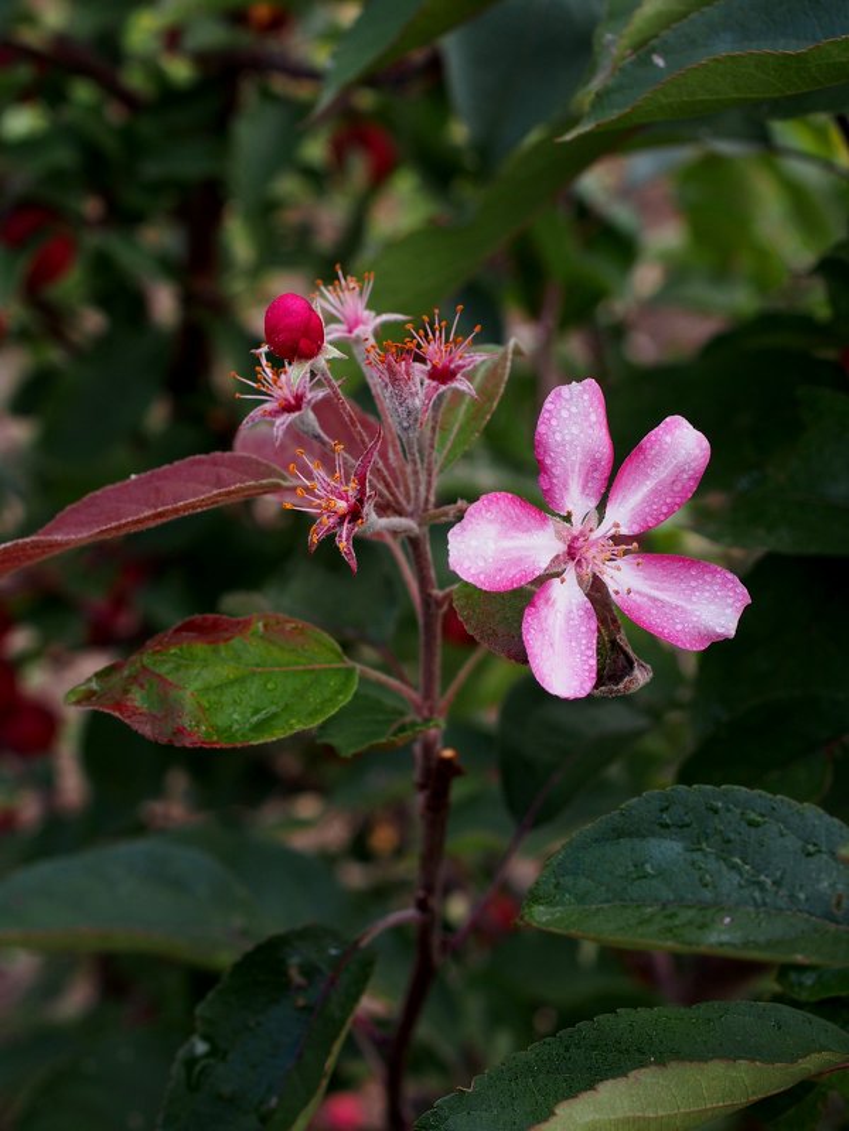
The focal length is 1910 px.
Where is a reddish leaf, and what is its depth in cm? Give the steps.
Position in the image: (225, 683)
Edge pixels: (67, 697), (355, 669)
Size in pixels = √((355 − 67)² + (697 − 669)²) = 289 px
Actual size ≈ 4.0 cm
Depth = focal length × actual size ÷ size in pixels = 1910 × 4.0 ÷ 289 = 26.4 cm
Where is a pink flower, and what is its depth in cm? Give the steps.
Position in the image: (596, 545)
Edge pixels: (570, 386), (590, 689)
Size in pixels = √((590 − 570)² + (689 − 386)²) = 304 px
Actual size ≈ 4.1 cm
Depth = focal length × actual size ÷ size in pixels = 1910 × 4.1 ÷ 304 = 25.8 cm
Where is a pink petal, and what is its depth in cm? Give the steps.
Position in the image: (573, 448)
Edge pixels: (572, 522), (575, 382)
Size in pixels = √((575 − 572)² + (522 − 382)²) = 140 px
Actual size ≈ 1.9 cm
Depth = focal length × actual size ÷ size in pixels = 1910 × 1.9 ÷ 140 = 25.9 cm
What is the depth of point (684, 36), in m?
0.277
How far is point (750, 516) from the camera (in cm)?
31.3
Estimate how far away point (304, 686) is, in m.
0.265
